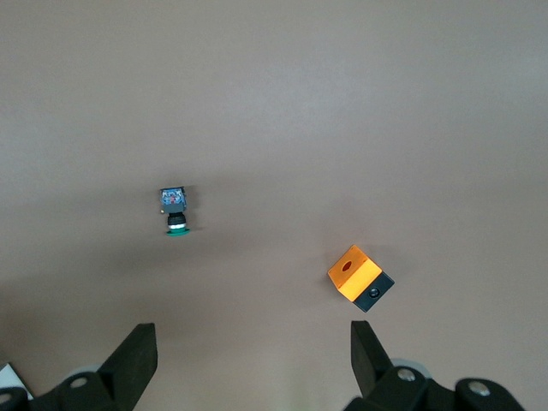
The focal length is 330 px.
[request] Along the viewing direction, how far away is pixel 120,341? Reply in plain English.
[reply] The depth is 59.9cm.
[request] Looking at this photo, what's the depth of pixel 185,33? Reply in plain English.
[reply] It's roughly 50.5cm from the lens.
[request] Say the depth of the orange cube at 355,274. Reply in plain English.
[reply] 53.1cm from the camera.
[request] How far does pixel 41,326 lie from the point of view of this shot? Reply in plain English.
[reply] Close to 57.9cm.
